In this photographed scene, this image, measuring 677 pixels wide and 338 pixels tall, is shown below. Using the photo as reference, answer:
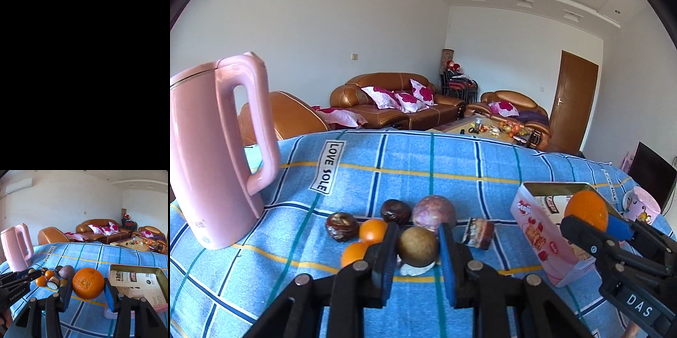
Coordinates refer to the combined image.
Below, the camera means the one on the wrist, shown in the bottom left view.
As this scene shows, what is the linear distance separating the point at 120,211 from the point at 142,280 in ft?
14.669

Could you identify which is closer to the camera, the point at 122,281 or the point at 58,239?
the point at 122,281

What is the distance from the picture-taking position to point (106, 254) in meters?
0.298

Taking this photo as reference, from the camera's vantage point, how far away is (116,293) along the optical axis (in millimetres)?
74

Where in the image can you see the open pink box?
(164, 283)

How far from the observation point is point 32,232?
1785mm

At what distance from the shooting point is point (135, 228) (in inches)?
124.67

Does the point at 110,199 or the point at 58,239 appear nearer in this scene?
the point at 58,239

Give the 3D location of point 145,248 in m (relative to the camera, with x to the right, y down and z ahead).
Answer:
(1.210, -0.139, 1.229)

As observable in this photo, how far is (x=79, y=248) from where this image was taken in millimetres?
344

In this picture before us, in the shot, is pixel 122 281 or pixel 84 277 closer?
pixel 84 277

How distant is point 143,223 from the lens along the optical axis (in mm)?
2901

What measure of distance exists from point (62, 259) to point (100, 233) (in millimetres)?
1897

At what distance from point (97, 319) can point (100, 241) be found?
6.298ft

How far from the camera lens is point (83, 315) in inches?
5.34

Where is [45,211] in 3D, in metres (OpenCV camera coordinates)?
(-1.081, -1.195, 1.773)

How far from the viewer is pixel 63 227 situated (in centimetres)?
228.9

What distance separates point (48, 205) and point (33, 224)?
2.203 ft
